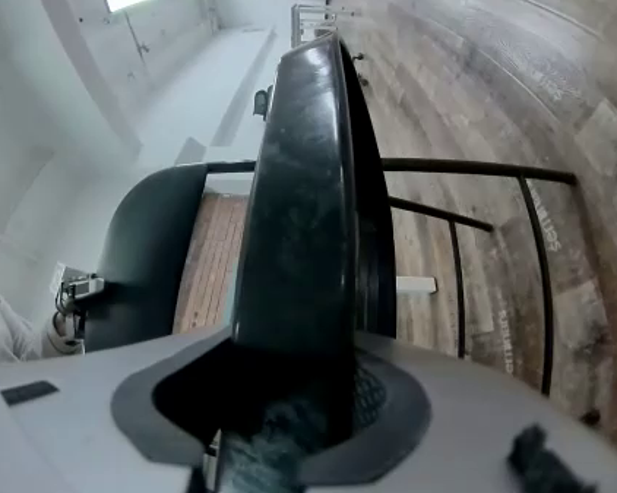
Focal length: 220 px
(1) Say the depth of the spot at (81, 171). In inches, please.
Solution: 64.4 inches
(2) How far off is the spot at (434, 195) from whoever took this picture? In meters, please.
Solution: 0.845 meters
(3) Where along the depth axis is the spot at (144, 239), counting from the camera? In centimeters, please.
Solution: 29.3 centimeters
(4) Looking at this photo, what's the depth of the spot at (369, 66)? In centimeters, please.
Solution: 155.3 centimeters
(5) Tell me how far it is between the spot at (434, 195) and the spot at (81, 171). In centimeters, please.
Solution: 325.9 centimeters
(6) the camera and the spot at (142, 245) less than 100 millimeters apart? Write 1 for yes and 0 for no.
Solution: 0
